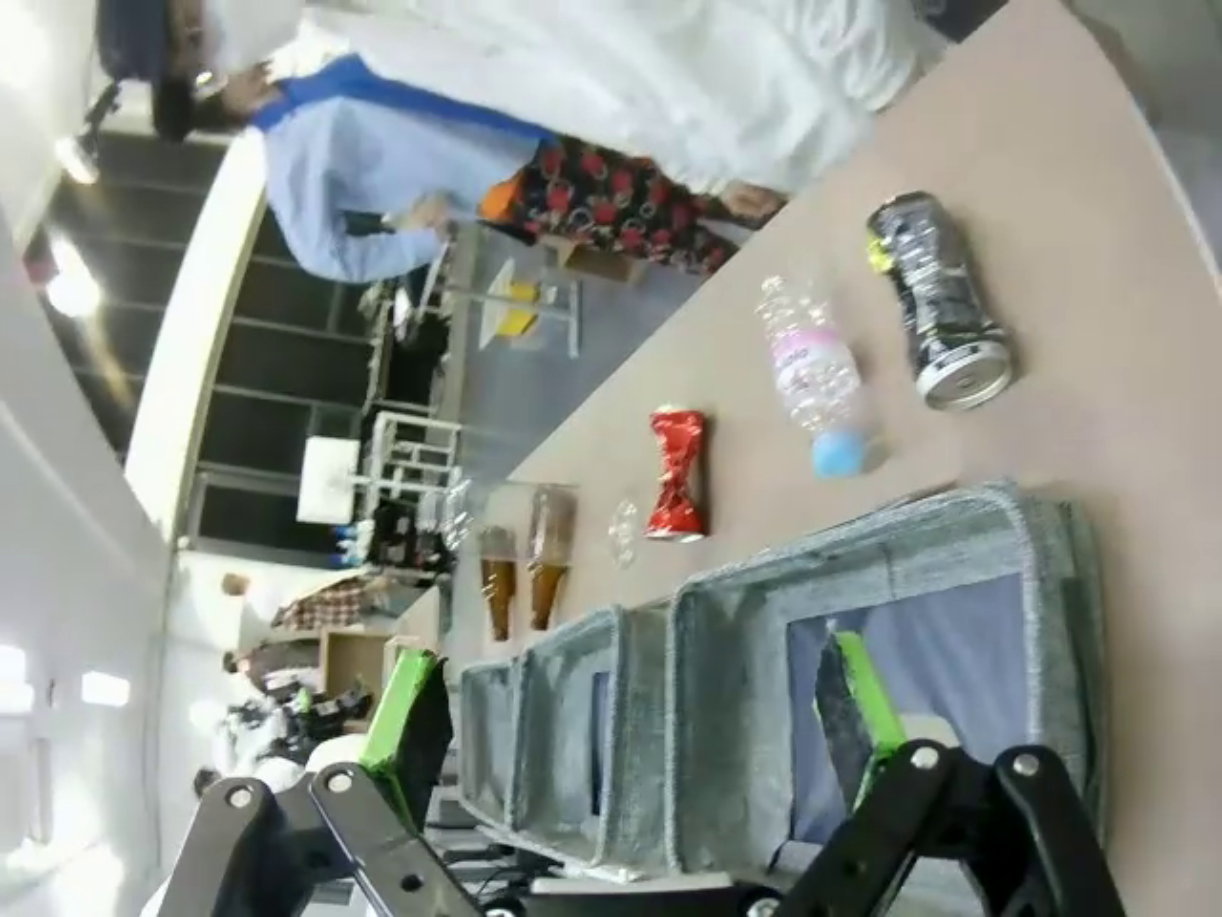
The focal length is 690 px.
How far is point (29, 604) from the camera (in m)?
2.46
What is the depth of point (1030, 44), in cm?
32.2
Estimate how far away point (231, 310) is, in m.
5.37
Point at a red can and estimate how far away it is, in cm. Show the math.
Position in the image: (673, 472)
Edges: (675, 409), (675, 537)
Size in the image = 537 - 409 = 128 px
Real size: about 11.7 cm
Distance from the camera = focal length * real size / size in the image = 690 * 11.7 / 128 = 63.1 cm
